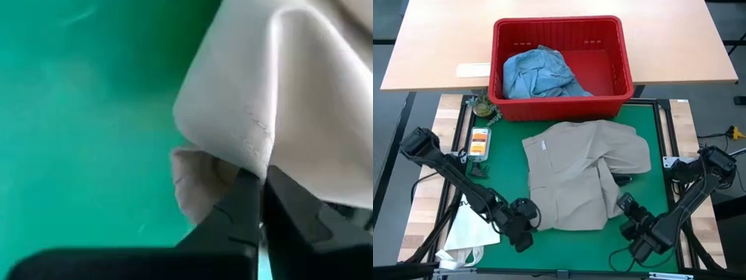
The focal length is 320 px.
Looking at this photo, is the surface at (131,137) farther from the camera than the surface at (284,187)?
1) Yes 2) No
-> 1
Depth estimate for the surface at (61,110), please.
1) 252 mm 2) 152 mm 3) 92 mm
-> 2
Of the two, the surface at (181,47) and the surface at (298,278), which is closest to the camera?
1) the surface at (298,278) 2) the surface at (181,47)
-> 1
